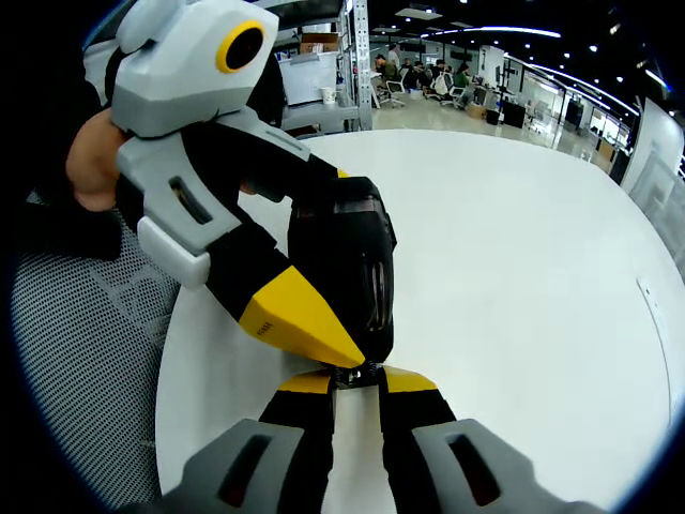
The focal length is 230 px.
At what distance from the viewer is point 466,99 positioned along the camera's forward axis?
3180 mm

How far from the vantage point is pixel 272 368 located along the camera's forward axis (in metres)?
0.13

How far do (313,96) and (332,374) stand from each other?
3.782 ft

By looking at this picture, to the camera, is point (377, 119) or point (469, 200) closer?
point (469, 200)

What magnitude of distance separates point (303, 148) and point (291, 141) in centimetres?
1.0

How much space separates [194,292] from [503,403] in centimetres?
25.4

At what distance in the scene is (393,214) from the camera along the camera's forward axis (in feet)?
0.70

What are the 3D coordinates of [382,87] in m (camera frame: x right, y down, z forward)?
(0.601, -3.361, 3.344)

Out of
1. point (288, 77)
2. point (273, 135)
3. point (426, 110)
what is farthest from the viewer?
point (426, 110)

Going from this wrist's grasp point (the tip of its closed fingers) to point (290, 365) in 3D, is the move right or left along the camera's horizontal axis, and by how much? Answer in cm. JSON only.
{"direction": "left", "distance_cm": 4.2}

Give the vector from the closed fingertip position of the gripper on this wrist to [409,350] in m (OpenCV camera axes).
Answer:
(0.032, -0.008, 0.003)

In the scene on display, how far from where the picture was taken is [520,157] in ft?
1.08

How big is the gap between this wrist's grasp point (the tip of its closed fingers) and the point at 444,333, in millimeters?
59

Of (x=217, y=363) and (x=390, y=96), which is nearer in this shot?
(x=217, y=363)

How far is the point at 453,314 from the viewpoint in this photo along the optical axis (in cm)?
14.2

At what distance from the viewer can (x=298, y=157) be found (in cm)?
13.0

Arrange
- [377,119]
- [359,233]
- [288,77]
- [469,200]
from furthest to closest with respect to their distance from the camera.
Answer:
1. [377,119]
2. [288,77]
3. [469,200]
4. [359,233]

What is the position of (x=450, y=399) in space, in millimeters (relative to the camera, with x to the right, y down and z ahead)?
(57, 79, 105)

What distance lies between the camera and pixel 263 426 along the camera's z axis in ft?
0.18

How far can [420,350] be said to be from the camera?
0.13 m

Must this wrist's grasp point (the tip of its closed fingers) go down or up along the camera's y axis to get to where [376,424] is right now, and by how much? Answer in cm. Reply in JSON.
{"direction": "down", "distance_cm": 2.7}

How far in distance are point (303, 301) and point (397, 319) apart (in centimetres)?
8.5

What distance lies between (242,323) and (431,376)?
10.7 centimetres

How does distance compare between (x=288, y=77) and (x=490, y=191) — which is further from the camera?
(x=288, y=77)

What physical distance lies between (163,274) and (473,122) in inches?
165.41

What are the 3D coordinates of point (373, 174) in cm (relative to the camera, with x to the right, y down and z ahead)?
(2.8, -11.4, 27.2)

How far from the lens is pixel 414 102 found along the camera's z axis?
3.55 m
